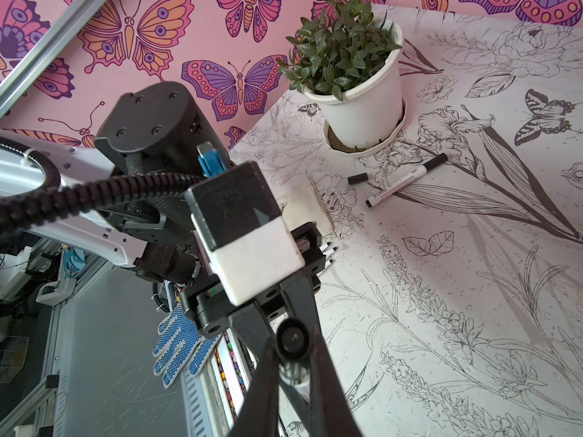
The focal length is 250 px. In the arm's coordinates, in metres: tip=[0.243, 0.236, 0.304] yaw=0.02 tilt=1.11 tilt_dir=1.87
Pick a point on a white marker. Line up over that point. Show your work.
White marker: pixel (439, 159)
Spot straight below the gripper: (403, 371)
Gap right in the image ~ 0.118 m
Gap up in the image ~ 0.263 m
Image right, in the arm's axes = (cos(yaw), sin(yaw)) = (cos(0.02), sin(0.02)) = (1.000, 0.020)
Image up, in the arm's axes = (-sin(yaw), cos(yaw)) = (-0.020, 1.000)
Move = gap right * image right + gap up * image up = 0.118 * (1.000, 0.020) + 0.263 * (-0.020, 1.000) = (0.113, 0.265) m
Target = tip + move = (0.243, 0.236) + (0.113, 0.265) = (0.356, 0.501) m
Length of the move = sqrt(0.113**2 + 0.265**2) = 0.288 m
Lined up already (within 0.02 m)? 0.288 >= 0.02, so no
